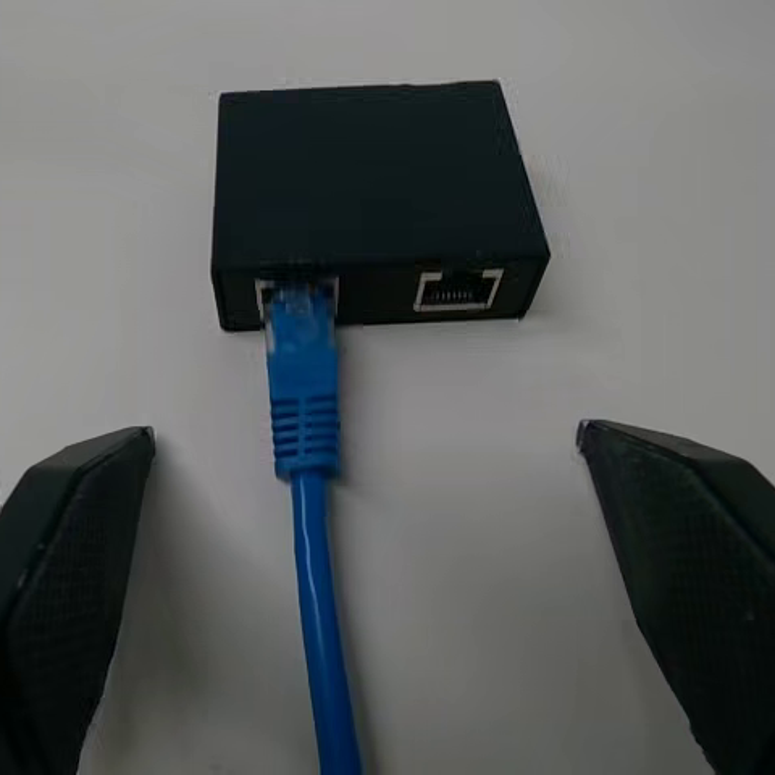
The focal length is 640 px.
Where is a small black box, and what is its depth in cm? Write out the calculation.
Position in the image: (449, 246)
Opposite edges: (215, 212), (531, 197)
Apparent size = sqrt((531 - 215)^2 + (212 - 197)^2) = 316 px
Actual size: about 5.4 cm
Distance from the camera = focal length * actual size / apparent size = 640 * 5.4 / 316 = 10.9 cm
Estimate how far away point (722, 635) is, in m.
0.07
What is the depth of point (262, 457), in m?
0.10
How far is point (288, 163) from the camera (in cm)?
11.4
